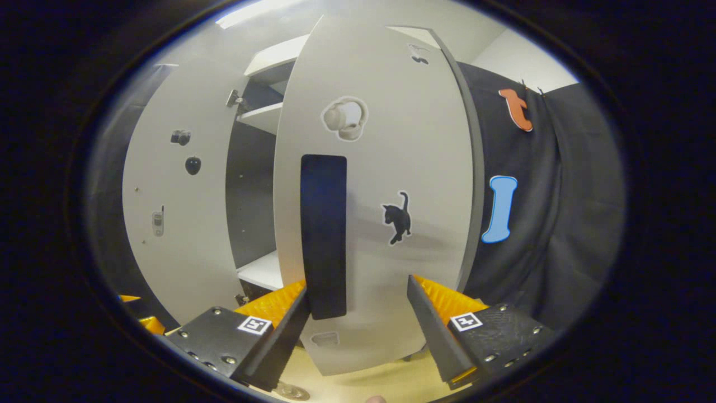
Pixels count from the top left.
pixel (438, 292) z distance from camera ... 107 mm
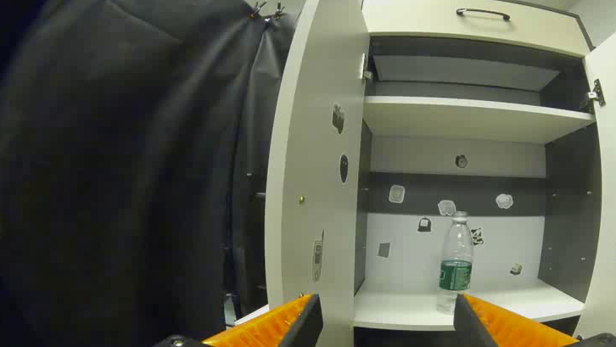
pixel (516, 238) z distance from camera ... 526 mm
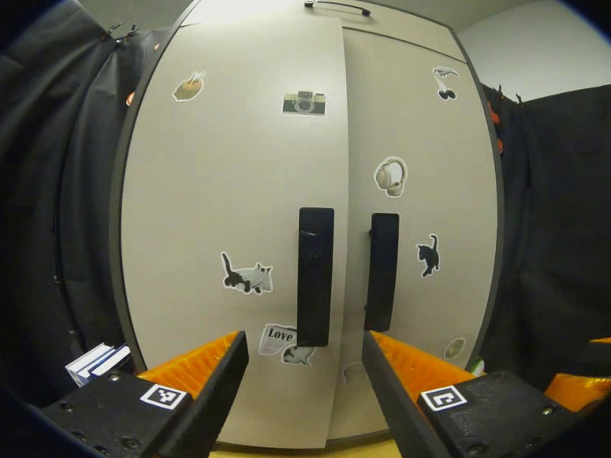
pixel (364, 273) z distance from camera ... 270 mm
